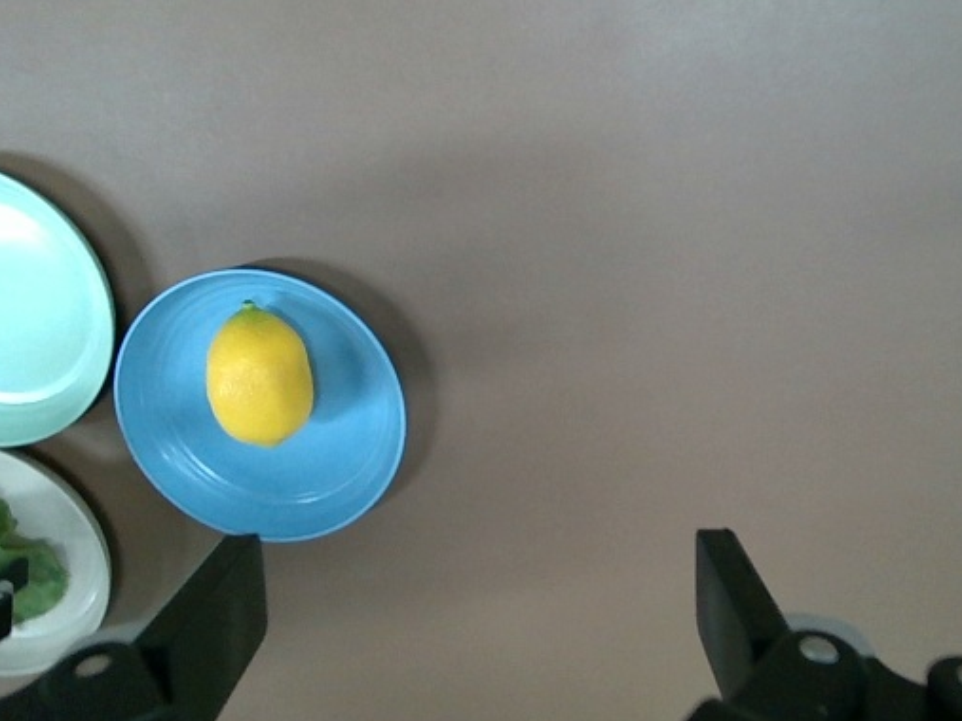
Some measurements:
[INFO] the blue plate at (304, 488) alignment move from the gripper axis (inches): left: 5.7, down: 5.2
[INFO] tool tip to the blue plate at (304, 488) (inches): 15.5
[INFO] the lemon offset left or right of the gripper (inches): left: 6.0
